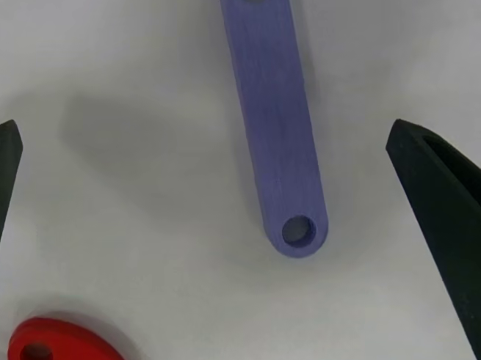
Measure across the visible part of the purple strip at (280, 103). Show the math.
True size: about 1.8 cm
Opposite edges: (242, 111), (306, 99)
Size in pixels = sqrt((306 - 242)^2 + (111 - 99)^2) = 65 px
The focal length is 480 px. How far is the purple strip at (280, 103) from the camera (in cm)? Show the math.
Distance from the camera = focal length * true size / size in pixels = 480 * 1.8 / 65 = 13.3 cm
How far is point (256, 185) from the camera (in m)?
0.141
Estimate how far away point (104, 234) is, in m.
0.146
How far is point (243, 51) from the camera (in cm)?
13.1
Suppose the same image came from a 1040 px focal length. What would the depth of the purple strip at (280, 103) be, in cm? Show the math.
Distance from the camera = focal length * true size / size in pixels = 1040 * 1.8 / 65 = 28.8 cm
